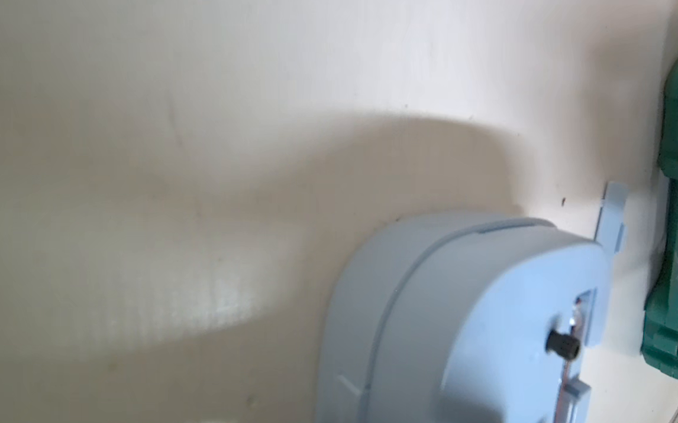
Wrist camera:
Can you tell me which is farther away, point (506, 139) or point (168, 237)? -> Point (506, 139).
Say the depth of the alarm at pixel (457, 314). -> 7.4 centimetres.
What's farther from the viewpoint: point (107, 241) or point (658, 86)? -> Point (658, 86).
What's the extra depth of point (616, 389) beyond point (482, 96)? -> 16.1 centimetres.
What's the distance to point (326, 381) from the camera position? -> 9.6 centimetres.
